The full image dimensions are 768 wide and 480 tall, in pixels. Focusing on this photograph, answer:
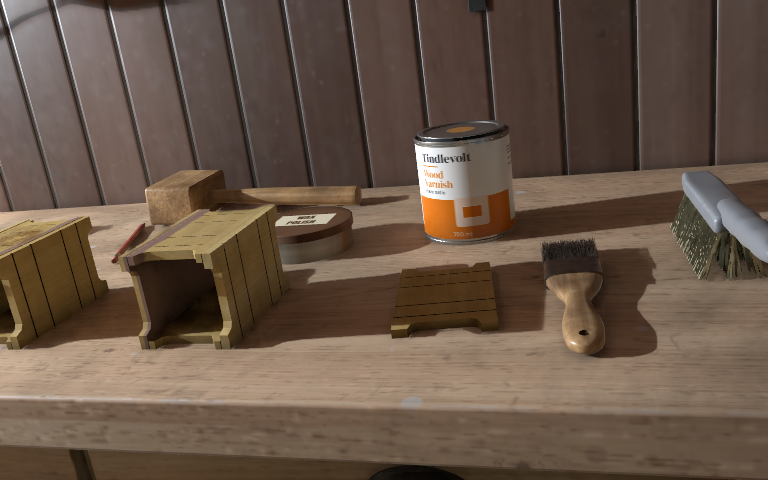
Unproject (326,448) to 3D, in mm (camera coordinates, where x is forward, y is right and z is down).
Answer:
(516, -42, 151)

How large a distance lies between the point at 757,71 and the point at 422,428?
72.1 centimetres

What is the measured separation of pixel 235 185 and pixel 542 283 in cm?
65.4

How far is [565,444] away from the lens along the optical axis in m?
0.467

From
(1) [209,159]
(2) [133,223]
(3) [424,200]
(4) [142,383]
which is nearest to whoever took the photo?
(4) [142,383]

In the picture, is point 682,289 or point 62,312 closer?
point 682,289

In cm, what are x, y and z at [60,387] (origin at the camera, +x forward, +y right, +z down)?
(58.3, -26.5, 12.1)

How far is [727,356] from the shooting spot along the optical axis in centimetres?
49.4

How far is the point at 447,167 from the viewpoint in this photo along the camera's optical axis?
2.512 ft

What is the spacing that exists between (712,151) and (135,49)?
878mm

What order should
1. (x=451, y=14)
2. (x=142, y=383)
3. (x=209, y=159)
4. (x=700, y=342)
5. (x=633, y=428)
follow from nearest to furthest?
1. (x=633, y=428)
2. (x=700, y=342)
3. (x=142, y=383)
4. (x=451, y=14)
5. (x=209, y=159)

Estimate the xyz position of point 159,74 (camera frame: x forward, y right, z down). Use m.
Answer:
(1.134, -0.358, -0.264)

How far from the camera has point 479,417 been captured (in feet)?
1.562

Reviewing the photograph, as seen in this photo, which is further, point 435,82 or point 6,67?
point 6,67

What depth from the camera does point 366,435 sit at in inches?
19.84

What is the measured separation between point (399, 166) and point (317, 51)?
0.210 m

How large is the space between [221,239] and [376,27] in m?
0.526

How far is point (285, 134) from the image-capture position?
111.5 centimetres

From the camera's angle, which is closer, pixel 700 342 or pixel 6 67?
pixel 700 342

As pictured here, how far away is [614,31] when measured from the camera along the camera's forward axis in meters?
0.950

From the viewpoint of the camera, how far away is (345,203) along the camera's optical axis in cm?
101.0

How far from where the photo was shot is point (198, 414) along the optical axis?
21.09 inches

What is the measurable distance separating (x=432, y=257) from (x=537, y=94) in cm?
36.4
